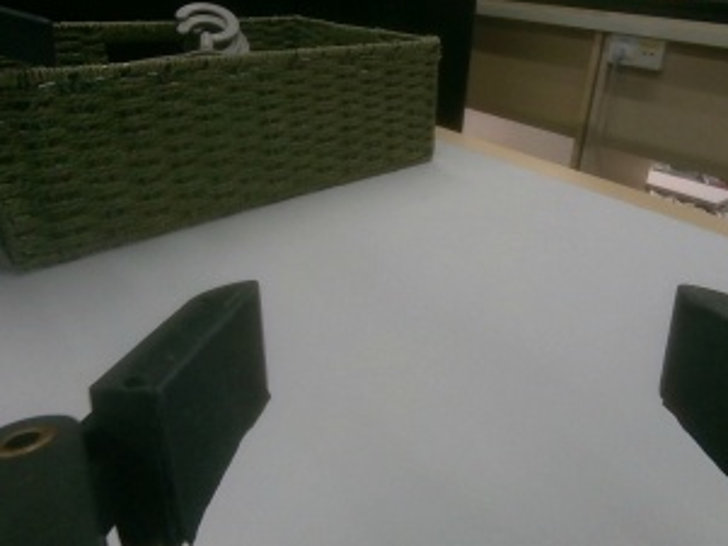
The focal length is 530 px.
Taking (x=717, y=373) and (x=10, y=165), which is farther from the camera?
(x=10, y=165)

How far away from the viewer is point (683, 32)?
120.7cm

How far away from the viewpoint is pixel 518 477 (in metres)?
0.210

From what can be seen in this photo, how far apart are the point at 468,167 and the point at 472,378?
32.4 cm

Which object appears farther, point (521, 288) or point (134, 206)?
point (134, 206)

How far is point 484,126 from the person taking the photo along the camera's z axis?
7.091ft

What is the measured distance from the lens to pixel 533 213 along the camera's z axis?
17.24 inches

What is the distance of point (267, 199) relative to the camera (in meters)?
0.447

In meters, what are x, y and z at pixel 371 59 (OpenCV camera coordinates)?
(0.007, -0.185, 0.456)

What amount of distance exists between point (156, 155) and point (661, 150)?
1519 mm

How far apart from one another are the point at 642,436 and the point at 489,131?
206.1cm

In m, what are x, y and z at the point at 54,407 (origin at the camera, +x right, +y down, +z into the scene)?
(-0.142, 0.062, 0.256)

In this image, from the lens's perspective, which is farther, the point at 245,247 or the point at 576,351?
the point at 245,247

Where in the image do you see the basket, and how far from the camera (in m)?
(194,129), 0.389 m

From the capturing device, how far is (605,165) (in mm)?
1684

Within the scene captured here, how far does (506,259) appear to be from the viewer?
0.369 metres

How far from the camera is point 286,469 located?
0.220 m

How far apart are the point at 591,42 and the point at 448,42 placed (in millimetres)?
601
